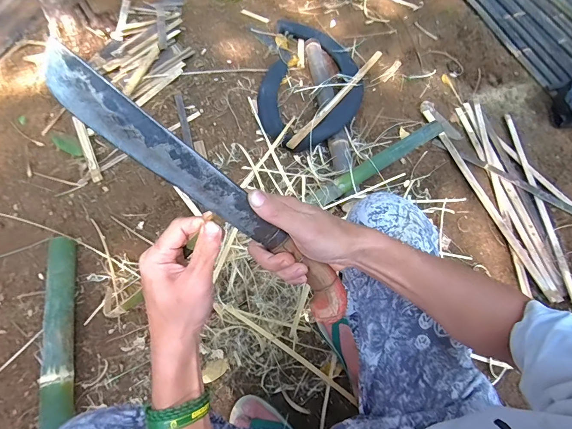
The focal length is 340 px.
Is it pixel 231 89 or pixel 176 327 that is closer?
pixel 176 327

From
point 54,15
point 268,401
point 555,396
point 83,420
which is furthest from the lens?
point 54,15

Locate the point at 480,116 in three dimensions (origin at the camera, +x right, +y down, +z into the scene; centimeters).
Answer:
(68.4, -34.5, 114.1)

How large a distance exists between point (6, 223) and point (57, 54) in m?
0.952

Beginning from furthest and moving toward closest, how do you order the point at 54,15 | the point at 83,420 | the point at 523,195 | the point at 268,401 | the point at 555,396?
the point at 54,15, the point at 523,195, the point at 268,401, the point at 83,420, the point at 555,396

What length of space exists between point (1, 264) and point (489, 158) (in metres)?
1.416

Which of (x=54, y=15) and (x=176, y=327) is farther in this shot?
(x=54, y=15)

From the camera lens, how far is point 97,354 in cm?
83.9

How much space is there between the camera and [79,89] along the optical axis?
26.7cm

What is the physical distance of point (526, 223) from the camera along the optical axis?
3.059ft

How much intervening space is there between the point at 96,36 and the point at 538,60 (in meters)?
1.655

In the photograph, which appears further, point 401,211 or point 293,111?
point 293,111

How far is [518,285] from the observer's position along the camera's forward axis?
863 millimetres

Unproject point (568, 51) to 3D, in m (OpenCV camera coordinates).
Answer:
(1.207, -0.696, 1.344)

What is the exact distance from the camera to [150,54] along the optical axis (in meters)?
1.146

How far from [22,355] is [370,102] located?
47.15 inches

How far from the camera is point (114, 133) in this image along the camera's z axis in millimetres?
284

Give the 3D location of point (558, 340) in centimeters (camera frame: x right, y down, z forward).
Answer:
(25.0, 11.6, 29.0)

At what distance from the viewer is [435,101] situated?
120.0 centimetres

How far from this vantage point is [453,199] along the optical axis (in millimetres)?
986

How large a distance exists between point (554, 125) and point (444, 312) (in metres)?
1.171

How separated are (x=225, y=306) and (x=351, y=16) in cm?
132.2

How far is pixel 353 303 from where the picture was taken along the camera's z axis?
1.729 feet
